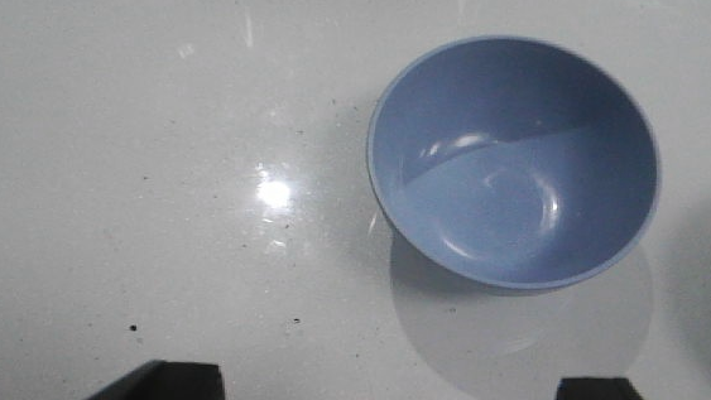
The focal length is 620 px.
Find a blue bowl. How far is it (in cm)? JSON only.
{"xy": [513, 159], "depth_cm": 33.7}
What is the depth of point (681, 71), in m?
0.370
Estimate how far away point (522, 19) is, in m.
0.382
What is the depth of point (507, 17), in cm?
38.2
